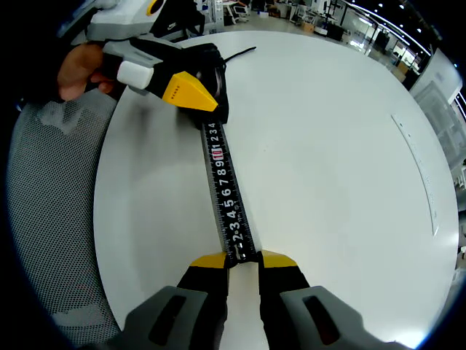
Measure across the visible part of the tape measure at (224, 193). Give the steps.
Actual span ≈ 2.4 cm
Opposite edges: (211, 196), (239, 190)
Span in pixels = √((239 - 211)² + (196 - 190)²) = 29 px
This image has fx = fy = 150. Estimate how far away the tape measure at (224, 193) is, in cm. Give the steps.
Distance = focal length · actual span / span in pixels = 150 · 2.4 / 29 = 12.4 cm
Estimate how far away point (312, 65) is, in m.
0.247
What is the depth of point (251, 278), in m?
0.117
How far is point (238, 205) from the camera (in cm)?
12.7
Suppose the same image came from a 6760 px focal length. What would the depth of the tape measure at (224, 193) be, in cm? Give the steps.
Distance = focal length · actual span / span in pixels = 6760 · 2.4 / 29 = 559.4 cm
